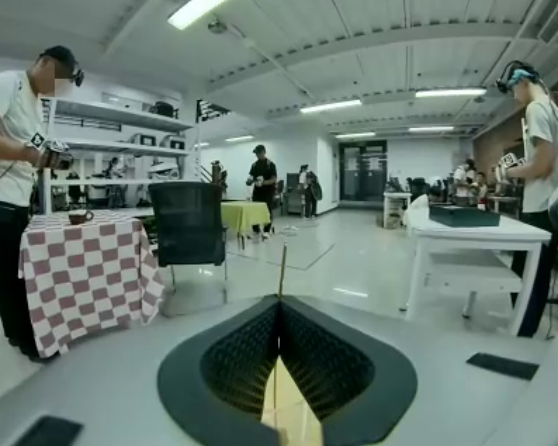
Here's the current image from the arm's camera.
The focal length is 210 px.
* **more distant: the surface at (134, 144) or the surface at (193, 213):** the surface at (134, 144)
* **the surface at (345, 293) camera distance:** 1.92 meters
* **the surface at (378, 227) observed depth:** 4.76 meters
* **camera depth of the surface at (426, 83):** 3.09 meters
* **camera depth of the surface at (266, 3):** 1.59 meters
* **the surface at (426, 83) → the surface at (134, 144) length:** 5.06 meters
